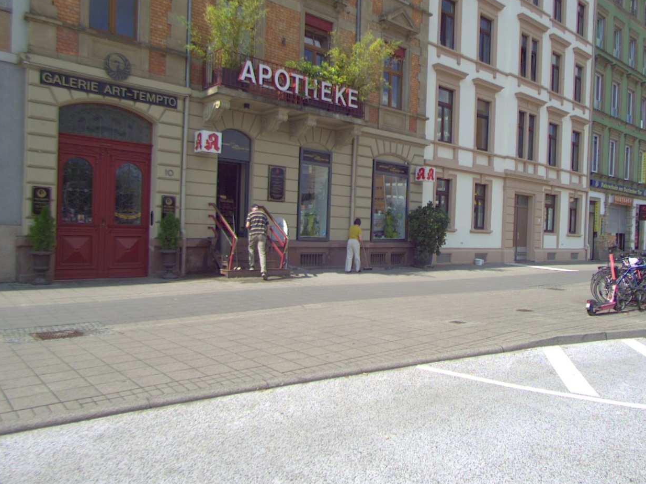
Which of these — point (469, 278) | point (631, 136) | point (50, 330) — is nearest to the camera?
point (50, 330)

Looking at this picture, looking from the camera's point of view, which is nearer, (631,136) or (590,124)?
(590,124)

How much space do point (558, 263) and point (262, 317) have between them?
19.3 metres

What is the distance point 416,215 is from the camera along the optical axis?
18123mm

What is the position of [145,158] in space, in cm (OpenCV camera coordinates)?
(-437, -198, 1298)

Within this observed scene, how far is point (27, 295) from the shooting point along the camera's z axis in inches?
375

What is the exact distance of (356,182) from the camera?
17.0m

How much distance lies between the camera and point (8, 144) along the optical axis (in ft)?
36.4

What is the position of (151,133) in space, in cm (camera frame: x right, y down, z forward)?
(-424, -261, 1307)

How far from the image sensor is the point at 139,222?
42.8 ft

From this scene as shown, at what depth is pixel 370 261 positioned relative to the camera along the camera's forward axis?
1758 cm

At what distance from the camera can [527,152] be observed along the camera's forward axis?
23674 mm

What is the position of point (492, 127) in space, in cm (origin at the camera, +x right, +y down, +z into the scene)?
(733, -478, 2207)

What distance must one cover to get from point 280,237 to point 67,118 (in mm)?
5929

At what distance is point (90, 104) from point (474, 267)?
44.7 ft

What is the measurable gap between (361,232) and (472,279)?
11.7 feet

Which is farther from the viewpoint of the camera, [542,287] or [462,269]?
[462,269]

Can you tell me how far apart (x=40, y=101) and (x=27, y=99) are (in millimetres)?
233

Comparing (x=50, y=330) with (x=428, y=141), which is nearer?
(x=50, y=330)

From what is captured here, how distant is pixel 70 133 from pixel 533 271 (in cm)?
1553

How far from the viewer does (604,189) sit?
29.3 m

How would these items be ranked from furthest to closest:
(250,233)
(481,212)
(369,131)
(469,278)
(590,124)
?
(590,124) → (481,212) → (369,131) → (469,278) → (250,233)

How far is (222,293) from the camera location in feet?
33.8
